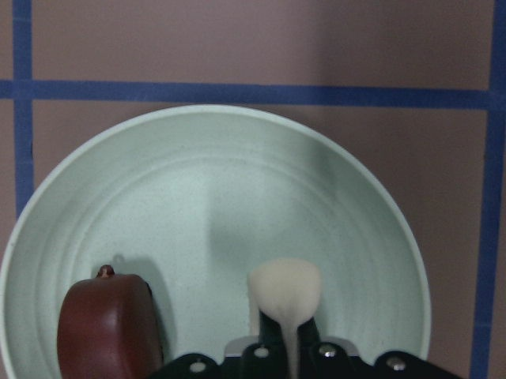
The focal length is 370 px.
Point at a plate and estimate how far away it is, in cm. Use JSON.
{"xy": [185, 197], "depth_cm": 18.3}
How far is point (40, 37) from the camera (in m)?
0.18
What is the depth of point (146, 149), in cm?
17.2
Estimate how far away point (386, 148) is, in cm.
18.4
